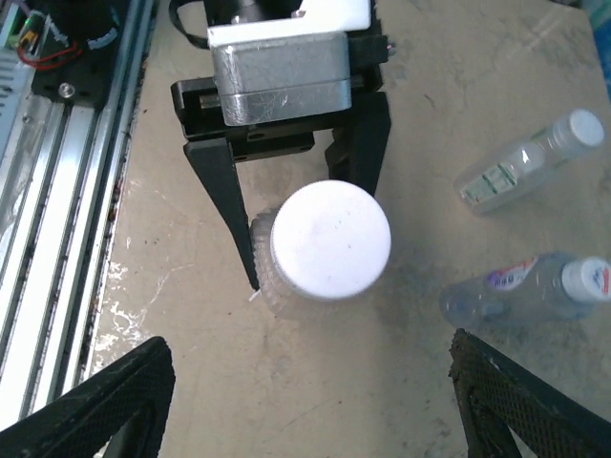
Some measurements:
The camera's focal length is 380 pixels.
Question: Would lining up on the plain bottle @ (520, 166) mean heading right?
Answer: yes

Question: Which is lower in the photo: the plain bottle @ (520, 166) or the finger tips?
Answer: the finger tips

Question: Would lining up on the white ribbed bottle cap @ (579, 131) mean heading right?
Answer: yes

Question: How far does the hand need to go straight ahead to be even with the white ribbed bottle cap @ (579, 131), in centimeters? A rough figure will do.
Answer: 27 centimeters

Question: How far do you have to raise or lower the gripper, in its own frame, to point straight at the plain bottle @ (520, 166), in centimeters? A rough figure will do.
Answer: down 5 centimeters

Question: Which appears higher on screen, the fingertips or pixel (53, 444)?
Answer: the fingertips

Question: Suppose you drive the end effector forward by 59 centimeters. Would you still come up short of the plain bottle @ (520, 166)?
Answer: no

